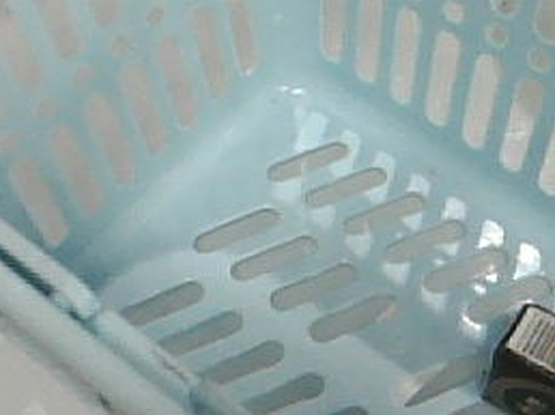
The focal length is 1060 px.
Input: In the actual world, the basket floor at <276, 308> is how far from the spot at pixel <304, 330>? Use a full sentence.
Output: Between the basket floor at <276, 308> and the spot at pixel <304, 330>, the distance is 0.6 inches.
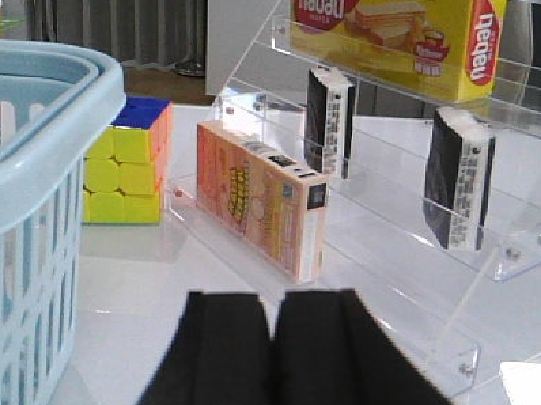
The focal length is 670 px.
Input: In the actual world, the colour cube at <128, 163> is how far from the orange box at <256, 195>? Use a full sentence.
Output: Between the colour cube at <128, 163> and the orange box at <256, 195>, the distance is 4.6 inches.
